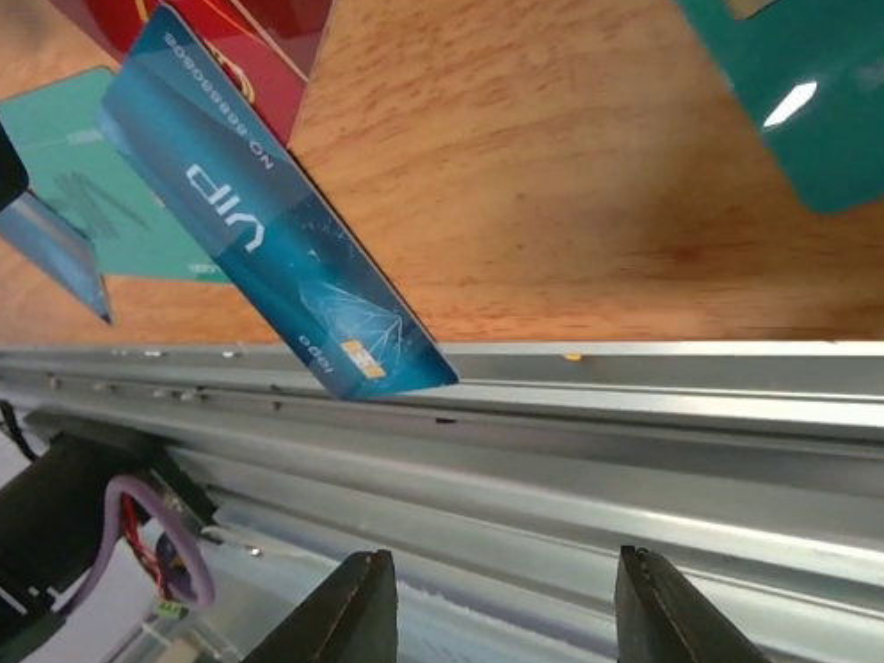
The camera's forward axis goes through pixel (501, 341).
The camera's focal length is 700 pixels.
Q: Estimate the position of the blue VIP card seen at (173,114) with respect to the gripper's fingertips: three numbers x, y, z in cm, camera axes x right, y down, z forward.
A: (-6.5, -7.8, 4.1)
